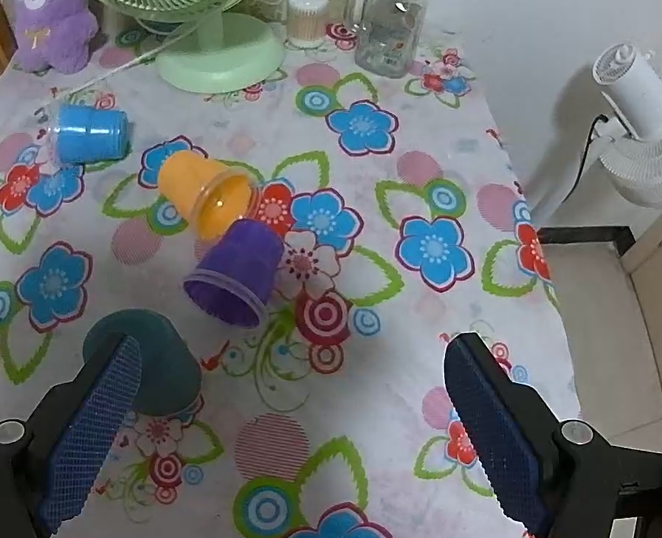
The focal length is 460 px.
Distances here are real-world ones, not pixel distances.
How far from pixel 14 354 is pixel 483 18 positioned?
789mm

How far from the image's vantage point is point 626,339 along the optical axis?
1.250m

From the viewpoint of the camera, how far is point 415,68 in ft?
1.908

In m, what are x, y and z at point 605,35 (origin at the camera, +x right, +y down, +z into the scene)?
(0.526, -0.411, 0.652)

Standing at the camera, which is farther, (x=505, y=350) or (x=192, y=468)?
(x=505, y=350)

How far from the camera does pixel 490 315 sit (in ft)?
1.361

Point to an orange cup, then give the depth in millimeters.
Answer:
(207, 190), 366 millimeters

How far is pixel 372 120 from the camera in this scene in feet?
1.708

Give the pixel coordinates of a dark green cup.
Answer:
(148, 363)

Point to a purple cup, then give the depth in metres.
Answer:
[235, 272], 0.336 metres

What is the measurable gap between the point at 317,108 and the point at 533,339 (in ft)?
1.172

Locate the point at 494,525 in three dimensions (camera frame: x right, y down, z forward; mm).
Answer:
(141, 218, 323)

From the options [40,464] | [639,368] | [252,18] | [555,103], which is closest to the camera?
[40,464]

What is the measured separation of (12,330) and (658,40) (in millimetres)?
1133

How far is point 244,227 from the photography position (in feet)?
1.226

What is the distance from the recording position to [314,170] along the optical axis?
1.562 ft

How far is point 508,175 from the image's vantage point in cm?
50.3

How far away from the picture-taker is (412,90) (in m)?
0.556

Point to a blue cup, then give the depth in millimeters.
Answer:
(91, 134), 416 millimeters

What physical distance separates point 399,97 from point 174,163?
0.303 m
